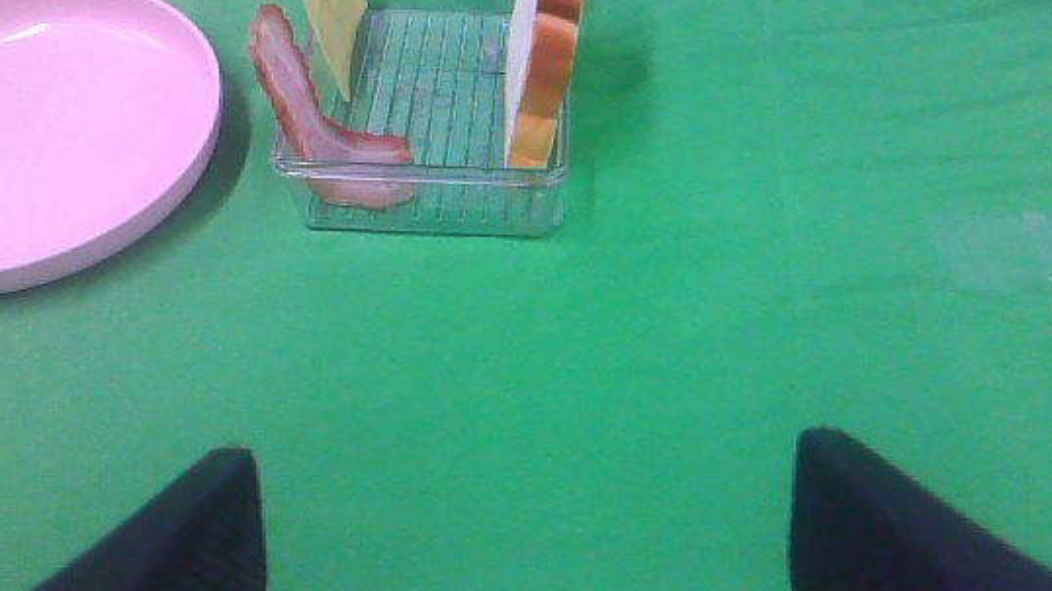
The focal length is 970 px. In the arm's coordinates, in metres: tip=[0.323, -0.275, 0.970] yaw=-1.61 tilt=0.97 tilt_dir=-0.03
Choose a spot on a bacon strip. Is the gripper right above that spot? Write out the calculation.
Bacon strip: pixel (317, 139)
Where the gripper would land: below the image
Error right in the image: about -0.087 m
Error up in the image: about 0.258 m
Image right, in the arm's axes = (cos(yaw), sin(yaw)) = (cos(-1.61), sin(-1.61)) = (-0.039, -0.999)
Image up, in the arm's axes = (-sin(yaw), cos(yaw)) = (0.999, -0.039)
Move = error right * image right + error up * image up = -0.087 * (-0.039, -0.999) + 0.258 * (0.999, -0.039) = (0.261, 0.077) m
Goal = tip + move = (0.323, -0.275) + (0.261, 0.077) = (0.584, -0.198) m
Distance to move = sqrt(0.261^2 + 0.077^2) = 0.272 m
Lined up (within 0.02 m)? 0.272 >= 0.02, so no
